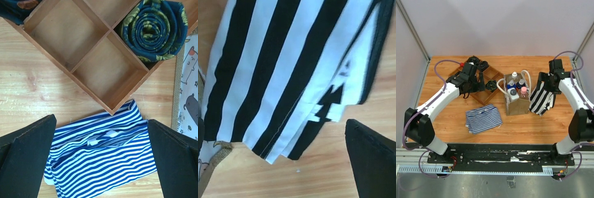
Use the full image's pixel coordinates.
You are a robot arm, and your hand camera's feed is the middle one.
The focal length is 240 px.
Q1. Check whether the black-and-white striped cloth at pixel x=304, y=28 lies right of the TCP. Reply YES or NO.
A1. YES

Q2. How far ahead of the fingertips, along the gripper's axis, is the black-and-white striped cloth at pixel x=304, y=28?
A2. 11.3 cm ahead.

